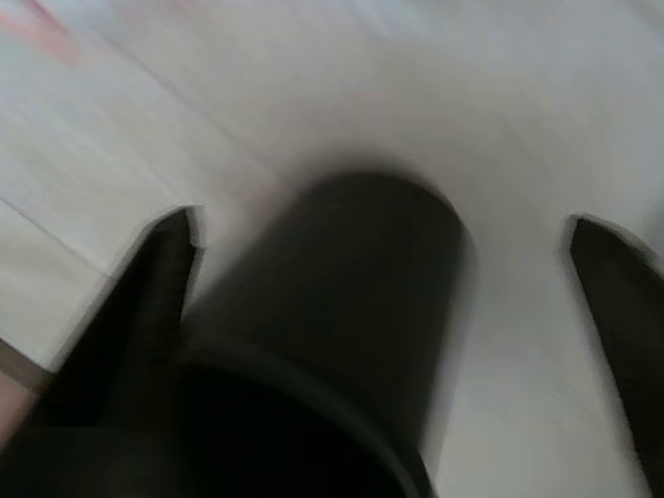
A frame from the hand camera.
[request] distance camera point (394, 377)
Give it in metres. Round it. Return JSON.
[reply] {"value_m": 0.38}
[request] please estimate depth for point (470, 124)
Give it in metres. Round it. Return JSON.
[reply] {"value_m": 0.51}
[request] From where this photo was taken, how far away is point (194, 107)? Give it in metres. Round it. Return JSON.
[reply] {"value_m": 0.62}
[request] how far between point (229, 180) and point (286, 246)
Give it in metres. Round it. Return JSON.
[reply] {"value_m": 0.20}
